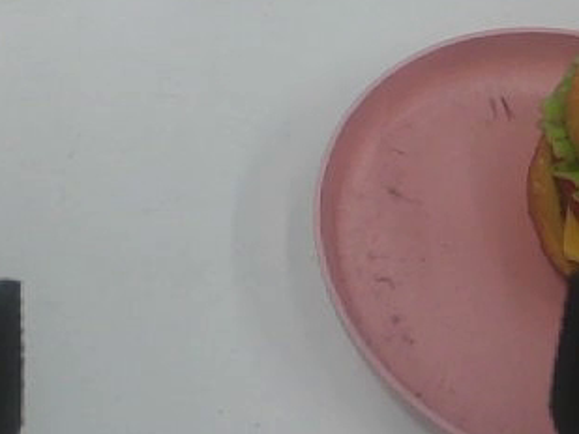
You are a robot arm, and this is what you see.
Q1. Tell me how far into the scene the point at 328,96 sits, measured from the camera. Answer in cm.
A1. Around 44.9 centimetres.

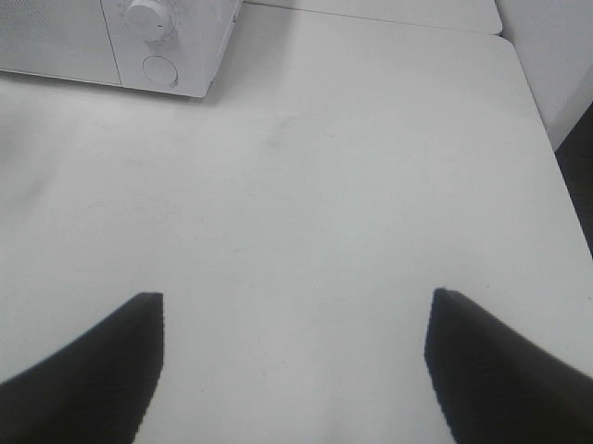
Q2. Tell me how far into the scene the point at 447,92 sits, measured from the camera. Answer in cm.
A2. Around 58.8 centimetres.

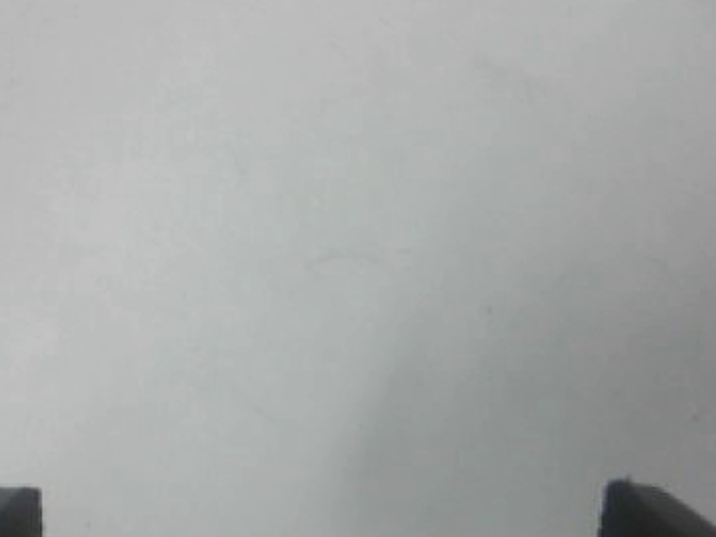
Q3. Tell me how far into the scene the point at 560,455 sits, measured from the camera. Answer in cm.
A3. Around 26.3 centimetres.

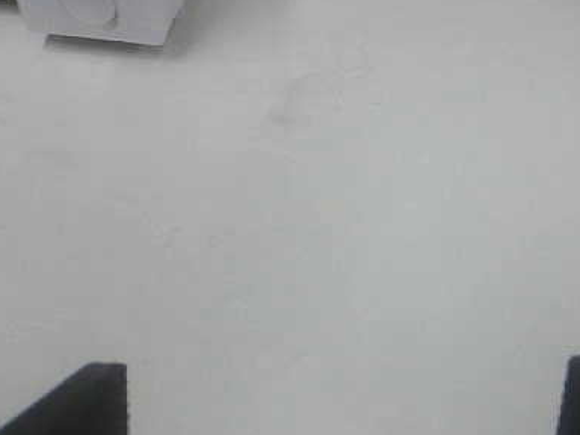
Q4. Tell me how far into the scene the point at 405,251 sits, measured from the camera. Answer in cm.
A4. Around 43.6 centimetres.

